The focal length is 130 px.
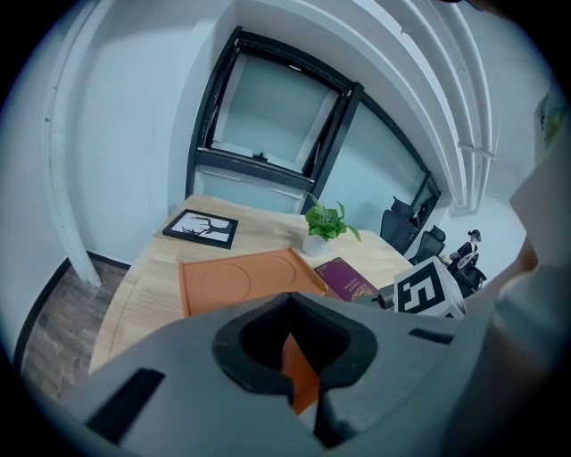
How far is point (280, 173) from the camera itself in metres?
0.923

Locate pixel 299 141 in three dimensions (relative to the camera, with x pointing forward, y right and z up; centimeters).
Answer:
(98.4, 10.2, 70.4)

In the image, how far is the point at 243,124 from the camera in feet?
2.689

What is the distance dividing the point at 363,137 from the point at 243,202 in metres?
1.177

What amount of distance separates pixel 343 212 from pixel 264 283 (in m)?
0.367

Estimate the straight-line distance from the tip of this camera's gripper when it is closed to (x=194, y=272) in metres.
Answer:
0.174

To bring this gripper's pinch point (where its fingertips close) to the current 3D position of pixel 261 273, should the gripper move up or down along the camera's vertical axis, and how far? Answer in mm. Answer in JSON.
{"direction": "down", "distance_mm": 32}

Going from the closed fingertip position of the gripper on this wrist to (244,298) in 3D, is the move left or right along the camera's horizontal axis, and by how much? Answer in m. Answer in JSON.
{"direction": "left", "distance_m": 0.073}

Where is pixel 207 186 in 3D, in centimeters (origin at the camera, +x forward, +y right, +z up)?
(87.1, -57.3, 30.3)

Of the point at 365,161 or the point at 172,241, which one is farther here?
the point at 365,161

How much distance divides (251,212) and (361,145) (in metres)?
1.134

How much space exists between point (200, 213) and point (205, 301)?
1.220ft

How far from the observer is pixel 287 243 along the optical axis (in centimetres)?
49.2

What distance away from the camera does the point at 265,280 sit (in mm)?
231

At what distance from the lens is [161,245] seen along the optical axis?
0.270m

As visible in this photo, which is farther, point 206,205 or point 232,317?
point 206,205

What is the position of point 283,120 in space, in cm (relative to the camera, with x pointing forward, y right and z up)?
(85.8, -2.6, 81.5)

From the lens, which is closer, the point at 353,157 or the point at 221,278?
the point at 221,278

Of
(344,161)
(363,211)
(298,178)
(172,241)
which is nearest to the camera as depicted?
(172,241)

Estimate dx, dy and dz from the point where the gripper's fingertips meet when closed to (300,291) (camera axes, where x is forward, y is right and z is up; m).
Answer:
(0.126, 0.017, -0.064)

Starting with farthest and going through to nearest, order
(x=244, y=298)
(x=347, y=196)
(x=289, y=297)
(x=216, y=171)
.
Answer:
(x=347, y=196), (x=216, y=171), (x=244, y=298), (x=289, y=297)

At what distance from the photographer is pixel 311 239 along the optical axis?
0.438 metres

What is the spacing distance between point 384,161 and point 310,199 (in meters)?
0.947

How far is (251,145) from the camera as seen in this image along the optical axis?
933mm

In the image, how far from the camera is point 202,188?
2.849 ft

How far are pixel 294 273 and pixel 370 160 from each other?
1.367m

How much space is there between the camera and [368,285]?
35.1cm
